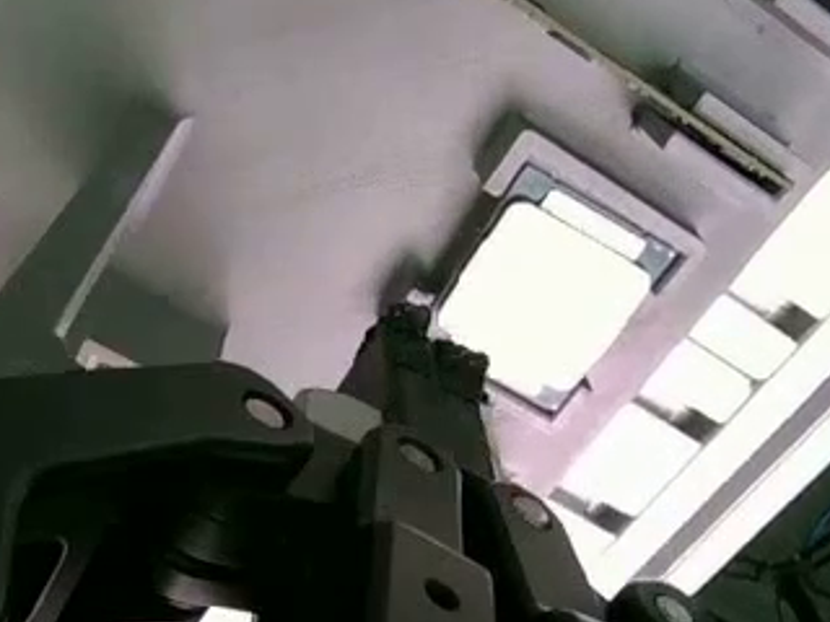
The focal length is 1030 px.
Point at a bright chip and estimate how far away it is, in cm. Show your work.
Pixel: (545, 299)
Endpoints: (493, 376), (588, 234)
Apparent size = sqrt((588 - 493)^2 + (376 - 234)^2) = 171 px
Real size: about 4.3 cm
Depth = focal length * real size / apparent size = 1030 * 4.3 / 171 = 25.9 cm
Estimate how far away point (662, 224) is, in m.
0.253
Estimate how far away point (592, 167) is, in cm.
25.0
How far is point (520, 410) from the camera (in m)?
0.279
